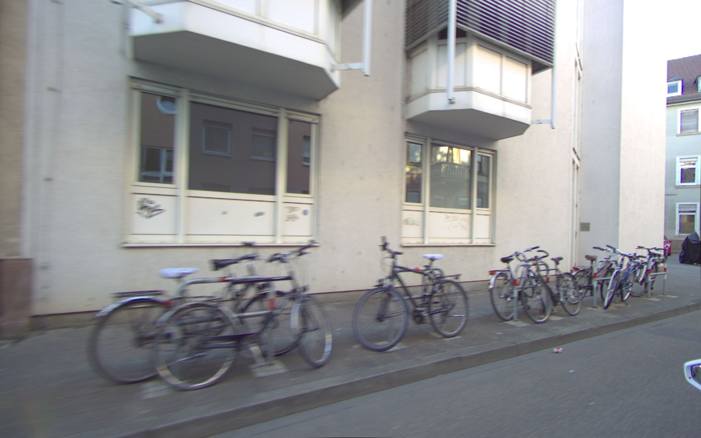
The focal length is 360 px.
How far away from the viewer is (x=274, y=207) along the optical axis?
5.71 m

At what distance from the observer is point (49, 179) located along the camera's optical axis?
4216mm

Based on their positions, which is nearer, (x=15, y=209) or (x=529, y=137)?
(x=15, y=209)

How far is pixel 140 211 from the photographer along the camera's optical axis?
481 centimetres

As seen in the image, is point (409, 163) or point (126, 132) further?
point (409, 163)

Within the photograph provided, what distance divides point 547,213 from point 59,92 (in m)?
10.1

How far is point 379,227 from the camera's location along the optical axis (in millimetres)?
6650

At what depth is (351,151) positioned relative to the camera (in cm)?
632

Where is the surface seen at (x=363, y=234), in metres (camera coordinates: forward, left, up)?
(6.49, -0.18, -0.23)

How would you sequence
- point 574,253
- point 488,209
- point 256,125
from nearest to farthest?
point 256,125 → point 488,209 → point 574,253

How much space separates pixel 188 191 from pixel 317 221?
2012 mm

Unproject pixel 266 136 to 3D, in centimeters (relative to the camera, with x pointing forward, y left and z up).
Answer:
(563, 136, 128)

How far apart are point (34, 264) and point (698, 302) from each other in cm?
1175

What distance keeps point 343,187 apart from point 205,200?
2.26 m

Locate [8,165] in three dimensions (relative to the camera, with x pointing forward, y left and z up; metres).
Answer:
(4.04, 3.86, 0.61)

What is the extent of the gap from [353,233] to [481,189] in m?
3.93

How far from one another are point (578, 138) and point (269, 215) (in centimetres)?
1121

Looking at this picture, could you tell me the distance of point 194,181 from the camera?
515 cm

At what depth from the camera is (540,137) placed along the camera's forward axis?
9.29 meters

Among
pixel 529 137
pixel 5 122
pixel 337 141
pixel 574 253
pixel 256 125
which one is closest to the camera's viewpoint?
pixel 5 122

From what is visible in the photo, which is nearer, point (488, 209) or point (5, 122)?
point (5, 122)

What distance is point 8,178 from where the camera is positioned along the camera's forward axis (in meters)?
4.04

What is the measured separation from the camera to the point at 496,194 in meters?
8.41
